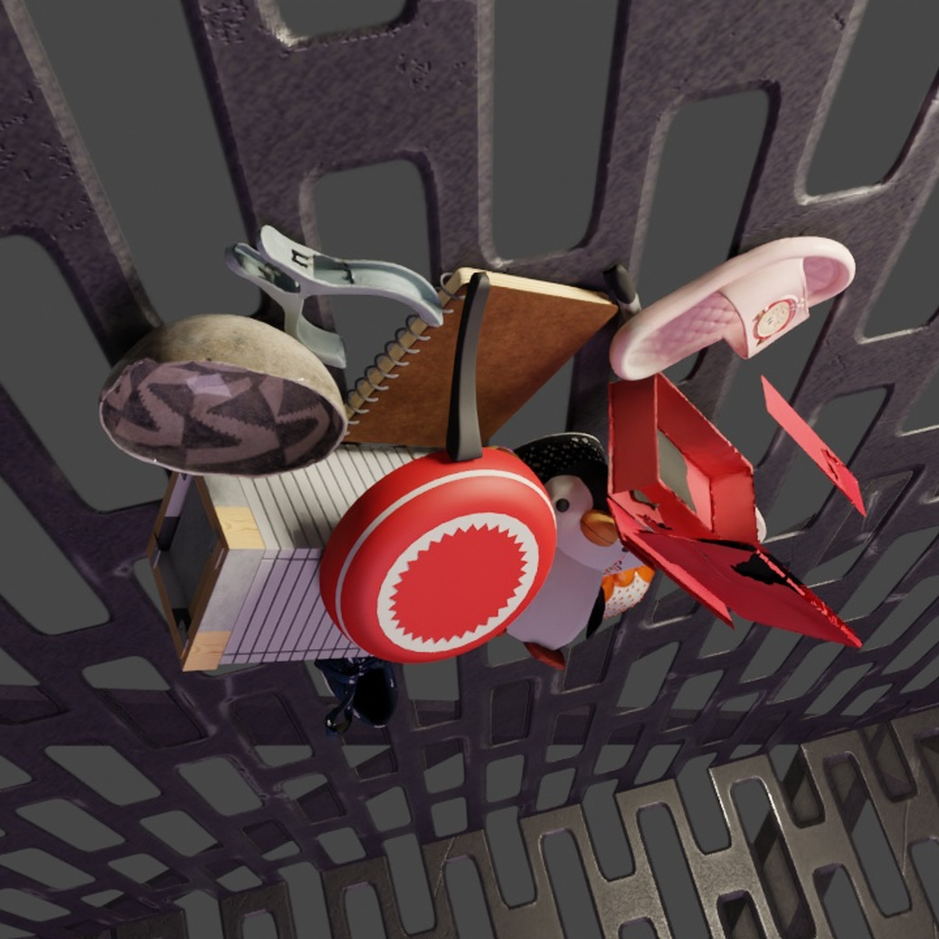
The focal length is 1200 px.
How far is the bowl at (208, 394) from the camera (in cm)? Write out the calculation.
Edge pixels: (99, 395), (341, 395)
Real size across the line of sight ≈ 18.0 cm
Size in pixels = 341 - 99 = 242 px
Depth = focal length × real size / size in pixels = 1200 × 18.0 / 242 = 89.3 cm
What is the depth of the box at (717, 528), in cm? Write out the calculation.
Edge pixels: (765, 378), (763, 626)
Real size across the line of sight ≈ 22.6 cm
Size in pixels = √((765 - 763)² + (626 - 378)²) = 248 px
Depth = focal length × real size / size in pixels = 1200 × 22.6 / 248 = 109.4 cm
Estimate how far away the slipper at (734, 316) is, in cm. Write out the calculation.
Edge pixels: (618, 378), (847, 248)
Real size across the line of sight ≈ 22.3 cm
Size in pixels = √((847 - 618)² + (378 - 248)²) = 263 px
Depth = focal length × real size / size in pixels = 1200 × 22.3 / 263 = 101.7 cm
